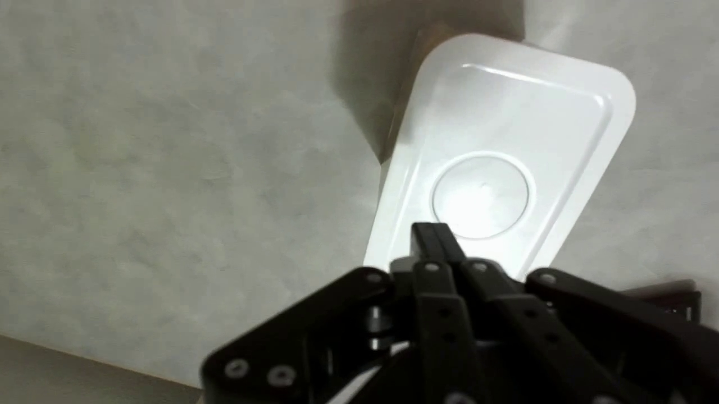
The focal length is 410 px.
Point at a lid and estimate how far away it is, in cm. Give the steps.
Pixel: (506, 118)
Edge pixels: (394, 141), (592, 194)
Span in the image = √((592 − 394)² + (194 − 141)²) = 205 px
Physical span ≈ 10.7 cm
Distance = focal length × physical span ÷ span in the image = 410 × 10.7 ÷ 205 = 21.4 cm
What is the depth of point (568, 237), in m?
0.416
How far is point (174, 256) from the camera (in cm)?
47.9
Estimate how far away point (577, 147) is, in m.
0.206
